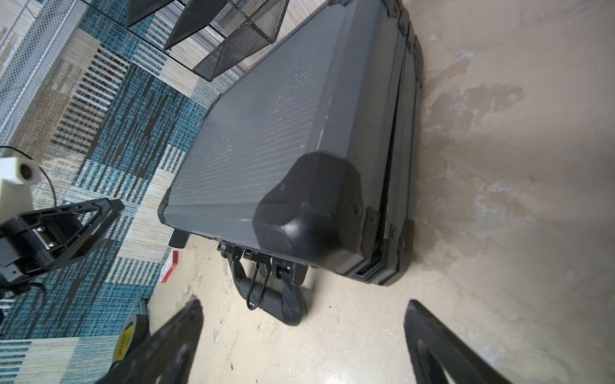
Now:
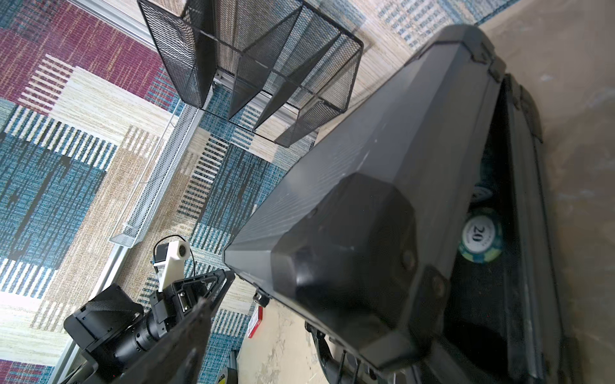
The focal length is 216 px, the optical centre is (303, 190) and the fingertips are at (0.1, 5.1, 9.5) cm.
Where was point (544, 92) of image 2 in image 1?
[430, 49]
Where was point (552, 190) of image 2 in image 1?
[421, 125]
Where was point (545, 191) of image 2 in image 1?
[416, 125]
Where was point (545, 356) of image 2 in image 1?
[392, 227]
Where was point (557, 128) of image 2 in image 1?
[432, 79]
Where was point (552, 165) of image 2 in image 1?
[424, 107]
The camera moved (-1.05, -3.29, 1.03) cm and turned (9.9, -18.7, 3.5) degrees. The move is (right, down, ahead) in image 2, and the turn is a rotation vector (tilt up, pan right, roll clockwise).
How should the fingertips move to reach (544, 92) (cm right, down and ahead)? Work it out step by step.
In image 1: (430, 49)
Lens distortion: small, but non-square pixels can throw off triangulation
Depth by eye ~ 18.0 cm
Right of the camera ~ 20.1 cm
Down from the camera ~ -7.6 cm
From the fingertips = (right, down, depth) - fingertips = (20.1, -7.6, 18.0) - (0.1, 5.1, 9.5) = (20.0, -12.7, 8.5) cm
Between the fingers? no
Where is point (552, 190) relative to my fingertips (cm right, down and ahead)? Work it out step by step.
In image 1: (421, 125)
Lens distortion: small, but non-square pixels can throw off triangulation
Depth by eye ~ 15.3 cm
Right of the camera = (x - centre x) * depth / focal length = (552 - 303) * 15.3 / 216 = 17.6 cm
Down from the camera = (y - centre y) * depth / focal length = (190 - 190) * 15.3 / 216 = 0.0 cm
From the fingertips = (right, down, depth) - fingertips = (17.6, 0.0, 15.3) - (0.1, 5.1, 9.5) = (17.5, -5.1, 5.8) cm
Between the fingers? no
